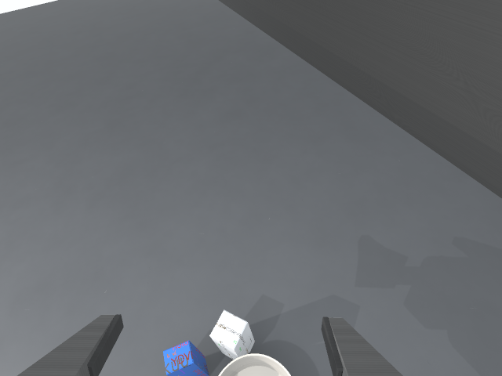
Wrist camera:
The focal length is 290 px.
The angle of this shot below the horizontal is 48°.
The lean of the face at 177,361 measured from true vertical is 90°.
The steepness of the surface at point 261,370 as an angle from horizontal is 1°.
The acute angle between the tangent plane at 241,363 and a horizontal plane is 87°.
